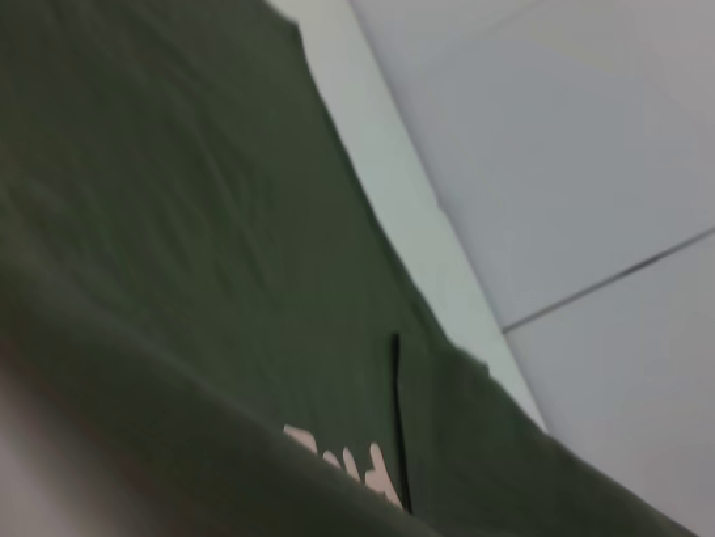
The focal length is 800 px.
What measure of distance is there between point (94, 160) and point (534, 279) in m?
0.700

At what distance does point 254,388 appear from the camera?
14.52 inches

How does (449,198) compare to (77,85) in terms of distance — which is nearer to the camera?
(77,85)

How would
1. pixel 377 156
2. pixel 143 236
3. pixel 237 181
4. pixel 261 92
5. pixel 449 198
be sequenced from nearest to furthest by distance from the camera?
pixel 143 236 → pixel 237 181 → pixel 261 92 → pixel 377 156 → pixel 449 198

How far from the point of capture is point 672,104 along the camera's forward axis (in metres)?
0.927

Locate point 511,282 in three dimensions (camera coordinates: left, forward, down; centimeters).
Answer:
(-18.7, 97.3, 1.7)

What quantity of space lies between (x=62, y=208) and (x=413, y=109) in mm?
816

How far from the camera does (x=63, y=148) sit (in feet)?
1.071

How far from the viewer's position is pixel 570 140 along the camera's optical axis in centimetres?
97.2

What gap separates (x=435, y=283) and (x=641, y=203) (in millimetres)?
296

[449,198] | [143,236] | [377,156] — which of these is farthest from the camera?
[449,198]

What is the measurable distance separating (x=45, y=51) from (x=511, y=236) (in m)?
0.712

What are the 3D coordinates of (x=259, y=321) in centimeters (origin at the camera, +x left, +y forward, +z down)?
(5.0, 40.6, 2.7)

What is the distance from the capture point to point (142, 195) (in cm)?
36.4

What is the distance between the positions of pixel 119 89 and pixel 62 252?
135 millimetres

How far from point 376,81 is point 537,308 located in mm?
358

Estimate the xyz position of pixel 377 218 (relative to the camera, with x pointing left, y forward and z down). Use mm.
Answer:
(-18, 708, -45)

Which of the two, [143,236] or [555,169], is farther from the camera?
[555,169]

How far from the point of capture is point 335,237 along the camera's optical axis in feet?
1.897

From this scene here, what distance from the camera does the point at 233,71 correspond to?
56.3 cm

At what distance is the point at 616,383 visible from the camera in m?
0.899

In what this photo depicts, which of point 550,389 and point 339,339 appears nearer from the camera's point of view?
point 339,339

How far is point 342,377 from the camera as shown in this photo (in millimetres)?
466
